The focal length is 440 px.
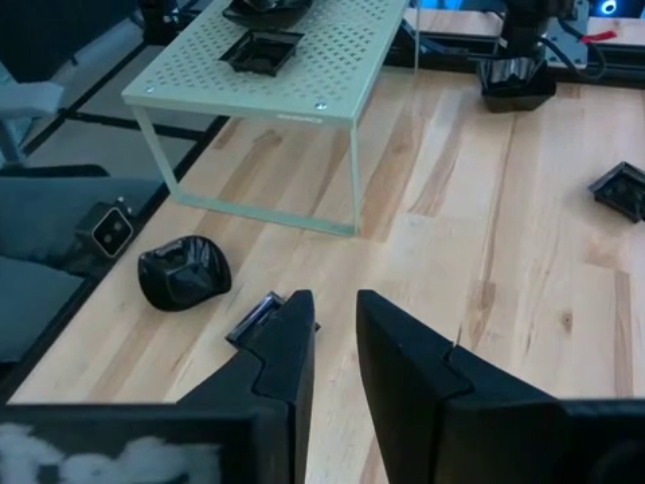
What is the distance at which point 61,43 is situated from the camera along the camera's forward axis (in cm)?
257.7

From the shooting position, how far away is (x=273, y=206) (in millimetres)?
503

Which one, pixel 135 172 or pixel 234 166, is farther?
pixel 135 172

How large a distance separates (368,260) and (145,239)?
0.25 meters

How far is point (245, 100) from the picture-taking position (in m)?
0.38

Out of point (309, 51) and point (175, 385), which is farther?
point (309, 51)

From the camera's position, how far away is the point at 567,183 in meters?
0.48

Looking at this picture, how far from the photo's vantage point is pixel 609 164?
19.41 inches

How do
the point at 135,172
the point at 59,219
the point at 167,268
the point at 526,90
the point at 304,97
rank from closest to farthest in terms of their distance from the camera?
the point at 304,97 < the point at 167,268 < the point at 59,219 < the point at 526,90 < the point at 135,172

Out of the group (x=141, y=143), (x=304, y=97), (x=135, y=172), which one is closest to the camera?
(x=304, y=97)

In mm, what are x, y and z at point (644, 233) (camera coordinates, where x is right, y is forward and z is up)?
(310, 432, 8)

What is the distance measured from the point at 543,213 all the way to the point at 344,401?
0.28 m

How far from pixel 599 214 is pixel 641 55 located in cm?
28.5

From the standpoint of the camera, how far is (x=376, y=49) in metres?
0.41

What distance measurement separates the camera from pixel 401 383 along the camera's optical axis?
74mm

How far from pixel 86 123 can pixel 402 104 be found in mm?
2196

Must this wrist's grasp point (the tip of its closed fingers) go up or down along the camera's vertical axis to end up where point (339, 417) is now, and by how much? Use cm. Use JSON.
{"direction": "down", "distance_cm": 12.2}

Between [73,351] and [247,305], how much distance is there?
6.85 inches

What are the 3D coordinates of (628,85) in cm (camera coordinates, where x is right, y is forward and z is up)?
(39.0, 56.9, 20.0)

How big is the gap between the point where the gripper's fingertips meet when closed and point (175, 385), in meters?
0.32

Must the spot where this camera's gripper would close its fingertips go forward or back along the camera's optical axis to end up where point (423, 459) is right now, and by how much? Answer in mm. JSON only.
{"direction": "back", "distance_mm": 44}

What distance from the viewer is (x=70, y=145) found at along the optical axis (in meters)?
2.14

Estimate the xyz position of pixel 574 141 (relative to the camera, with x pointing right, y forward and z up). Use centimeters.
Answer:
(29.5, 52.2, 11.8)

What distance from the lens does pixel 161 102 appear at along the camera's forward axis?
39.7cm

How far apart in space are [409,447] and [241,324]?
1.107 feet

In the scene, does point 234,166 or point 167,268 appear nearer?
point 167,268

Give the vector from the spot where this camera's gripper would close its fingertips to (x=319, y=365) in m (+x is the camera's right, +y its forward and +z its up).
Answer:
(-0.009, 0.270, -0.089)
